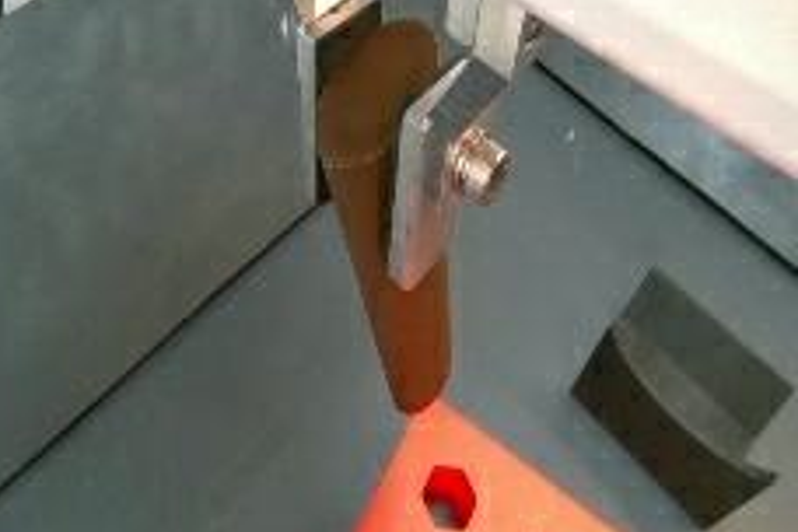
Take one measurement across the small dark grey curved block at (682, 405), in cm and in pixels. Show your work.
Physical size: about 11.0 cm
Edges: (634, 454), (740, 347)
Size in pixels = sqrt((740 - 634)^2 + (454 - 347)^2) = 151 px
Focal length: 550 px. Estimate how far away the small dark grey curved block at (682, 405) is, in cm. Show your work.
Depth = focal length * physical size / size in pixels = 550 * 11.0 / 151 = 40.1 cm
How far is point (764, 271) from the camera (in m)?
0.501
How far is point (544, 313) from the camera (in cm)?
47.7
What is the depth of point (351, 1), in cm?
13.2
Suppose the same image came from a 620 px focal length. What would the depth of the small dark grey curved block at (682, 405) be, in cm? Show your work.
Depth = focal length * physical size / size in pixels = 620 * 11.0 / 151 = 45.2 cm
